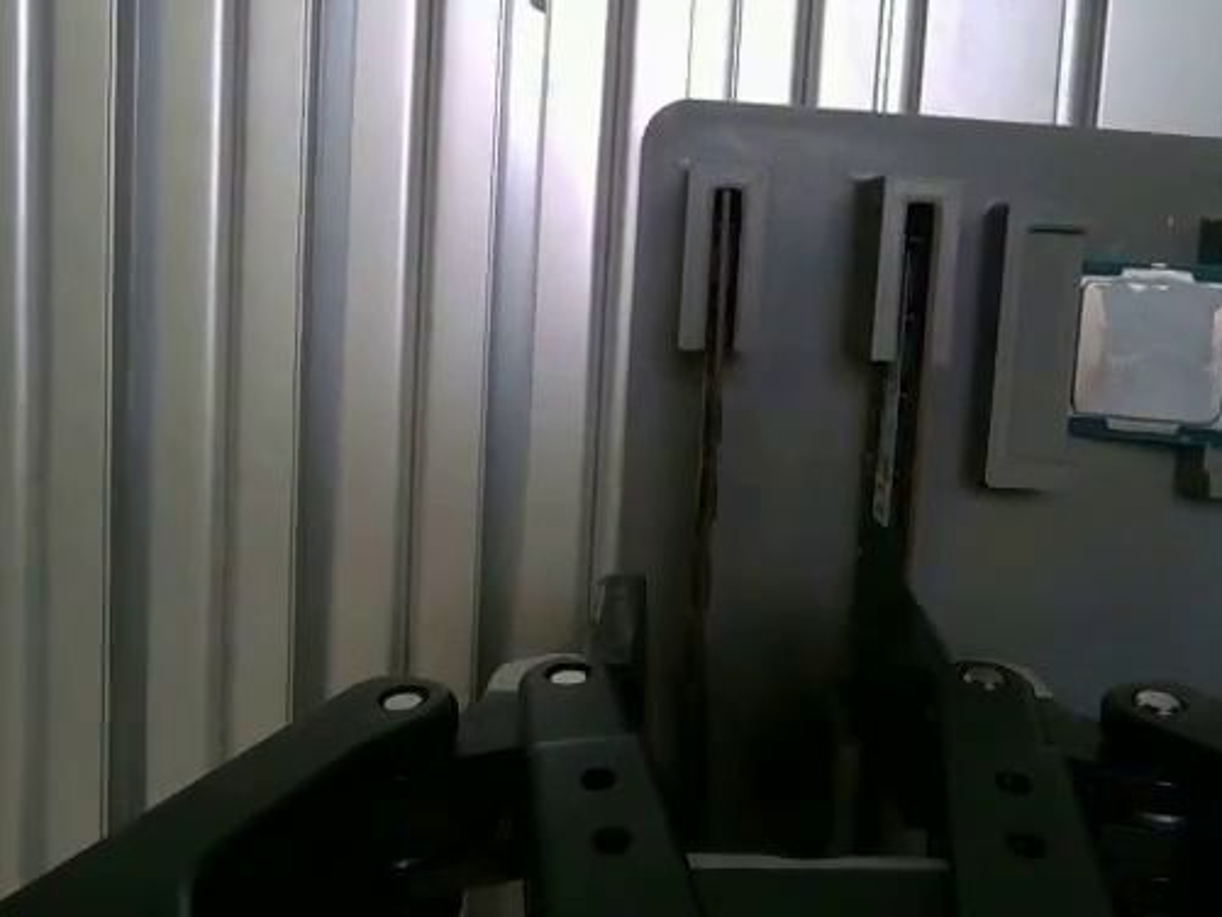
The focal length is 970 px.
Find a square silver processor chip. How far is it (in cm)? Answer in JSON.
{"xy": [1162, 330], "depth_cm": 19.5}
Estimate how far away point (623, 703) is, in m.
0.11
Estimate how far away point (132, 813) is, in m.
0.21
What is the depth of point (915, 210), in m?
0.18
